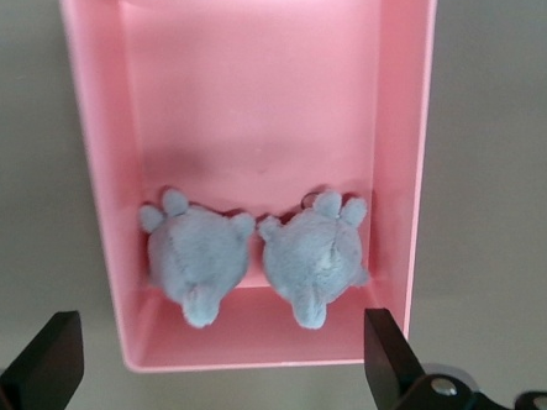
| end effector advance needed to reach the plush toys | 9.6 in |
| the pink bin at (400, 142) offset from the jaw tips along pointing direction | 8.7 in |
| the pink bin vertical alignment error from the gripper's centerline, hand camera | Up: 1.4 in |
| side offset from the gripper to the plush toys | Right: 2.5 in |
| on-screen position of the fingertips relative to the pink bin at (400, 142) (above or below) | Below |
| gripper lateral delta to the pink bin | Right: 5.1 in |
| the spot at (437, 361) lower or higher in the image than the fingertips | Lower |
